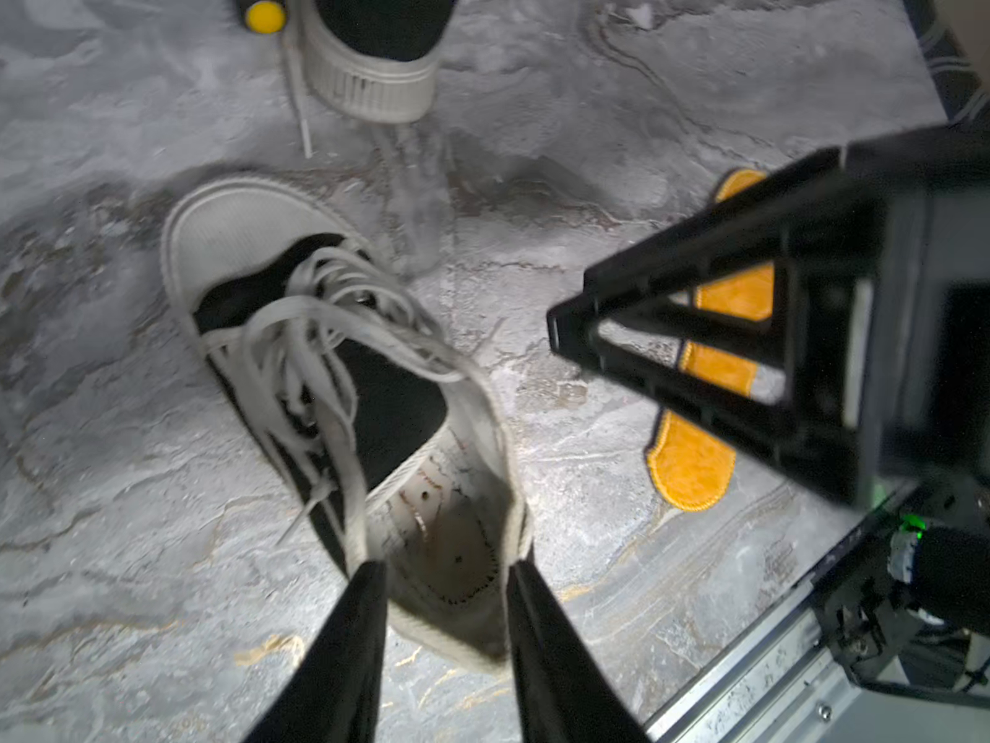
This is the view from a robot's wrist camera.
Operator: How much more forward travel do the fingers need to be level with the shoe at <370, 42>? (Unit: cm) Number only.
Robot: 16.9
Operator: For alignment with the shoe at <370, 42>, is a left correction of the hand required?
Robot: yes
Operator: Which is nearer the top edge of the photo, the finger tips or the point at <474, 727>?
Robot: the finger tips
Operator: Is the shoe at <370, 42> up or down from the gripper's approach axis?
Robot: up
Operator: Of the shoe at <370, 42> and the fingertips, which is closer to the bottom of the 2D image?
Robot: the fingertips
